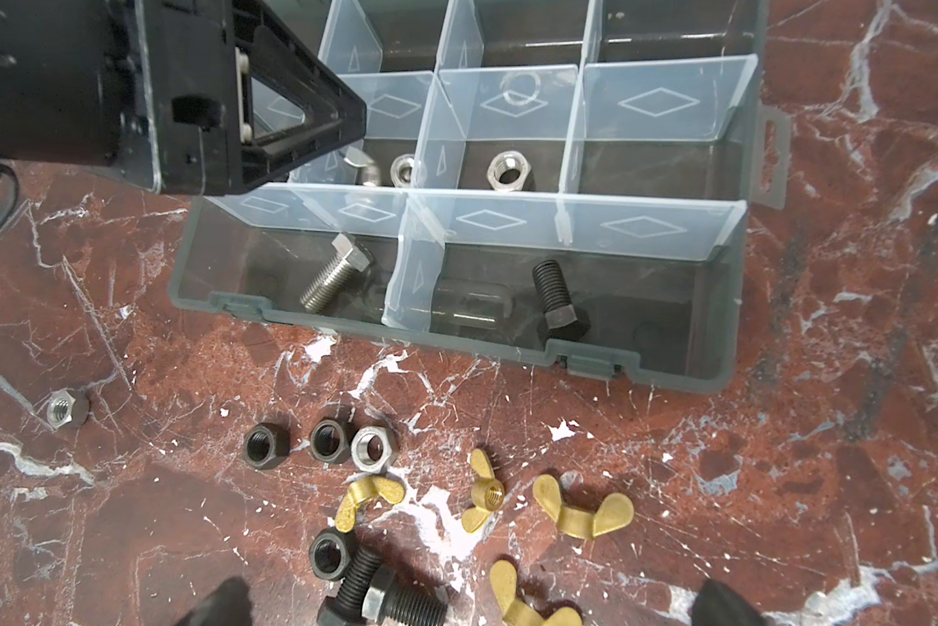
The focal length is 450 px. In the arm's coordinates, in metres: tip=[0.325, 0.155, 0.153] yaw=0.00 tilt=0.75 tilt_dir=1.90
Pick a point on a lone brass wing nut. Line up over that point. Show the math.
Lone brass wing nut: pixel (580, 518)
Spot straight below the gripper: (544, 518)
Error right in the image: about 0.018 m
Error up in the image: about 0.002 m
Image right, in the arm's axes = (cos(yaw), sin(yaw)) = (cos(0.00), sin(0.00)) = (1.000, 0.000)
Image up, in the arm's axes = (-sin(yaw), cos(yaw)) = (0.000, 1.000)
Move = error right * image right + error up * image up = 0.018 * (1.000, 0.000) + 0.002 * (0.000, 1.000) = (0.018, 0.002) m
New position = tip + move = (0.325, 0.155) + (0.018, 0.002) = (0.343, 0.157) m
Length of the move = sqrt(0.018^2 + 0.002^2) = 0.018 m
Lined up to begin with (within 0.02 m)? 0.018 < 0.02, so yes
